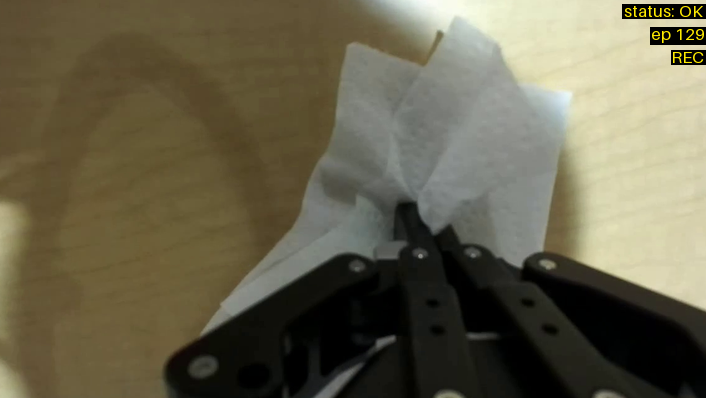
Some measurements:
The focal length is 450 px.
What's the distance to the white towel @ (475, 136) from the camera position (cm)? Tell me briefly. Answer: About 16.3 cm.
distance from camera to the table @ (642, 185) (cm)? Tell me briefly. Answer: Estimated at 18.3 cm.
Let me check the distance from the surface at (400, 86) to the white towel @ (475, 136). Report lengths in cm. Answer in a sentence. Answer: It comes to 3.2 cm.
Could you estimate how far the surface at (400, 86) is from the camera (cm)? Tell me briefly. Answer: Roughly 16.2 cm from the viewpoint.
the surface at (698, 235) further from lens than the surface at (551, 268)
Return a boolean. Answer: True
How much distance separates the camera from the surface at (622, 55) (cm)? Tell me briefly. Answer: Close to 16.9 cm.
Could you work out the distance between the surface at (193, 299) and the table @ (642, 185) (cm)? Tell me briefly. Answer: Estimated: 18.2 cm.
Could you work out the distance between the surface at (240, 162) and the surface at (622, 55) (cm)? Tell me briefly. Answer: 14.5 cm
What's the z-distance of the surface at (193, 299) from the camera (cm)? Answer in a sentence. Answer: I'd estimate 17.4 cm.
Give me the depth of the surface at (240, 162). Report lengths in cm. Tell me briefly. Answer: Close to 16.3 cm.
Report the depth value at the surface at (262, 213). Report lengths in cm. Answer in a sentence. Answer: I'd say 16.9 cm.
